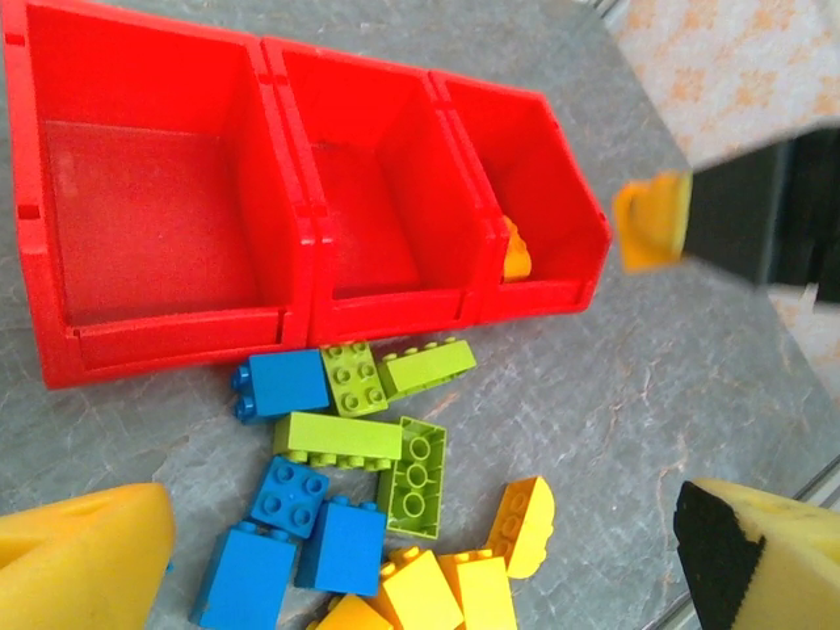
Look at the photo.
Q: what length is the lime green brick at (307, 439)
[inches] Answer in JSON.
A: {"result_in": 2.7}
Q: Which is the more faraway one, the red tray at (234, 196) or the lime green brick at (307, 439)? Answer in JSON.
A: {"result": "red tray"}
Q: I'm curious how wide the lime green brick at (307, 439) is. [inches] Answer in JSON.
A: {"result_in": 1.0}
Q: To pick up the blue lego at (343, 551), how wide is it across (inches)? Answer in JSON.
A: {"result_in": 1.4}
